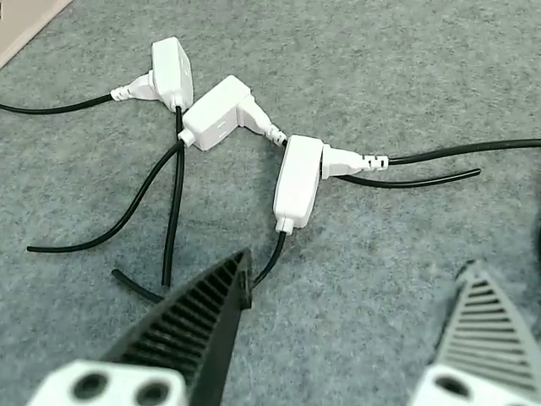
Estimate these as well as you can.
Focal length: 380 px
Input: Say the depth of the spot at (222, 176). (in cm)
Output: ~25.0 centimetres
Input: In this picture, how far from the camera is the white connector at (297, 179) (cm)?
Output: ~20.8 centimetres
Input: Distance of the spot at (314, 147) from the lens (cm)?
Output: ~21.3 centimetres
Input: If you stretched a string from the white connector at (297, 179) straight to the spot at (290, 13), how long would it be (cm)?
Output: ~18.9 centimetres
Input: What's the depth to the spot at (139, 35) (cm)?
Output: ~33.3 centimetres
